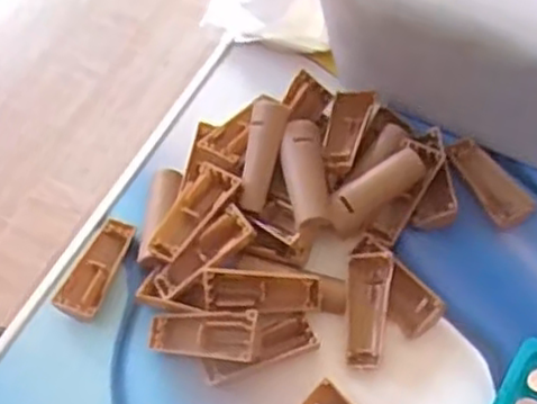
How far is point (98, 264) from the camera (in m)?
0.358
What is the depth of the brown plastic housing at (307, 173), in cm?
35.9
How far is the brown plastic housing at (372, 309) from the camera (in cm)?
34.1
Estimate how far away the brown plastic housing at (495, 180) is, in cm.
36.8
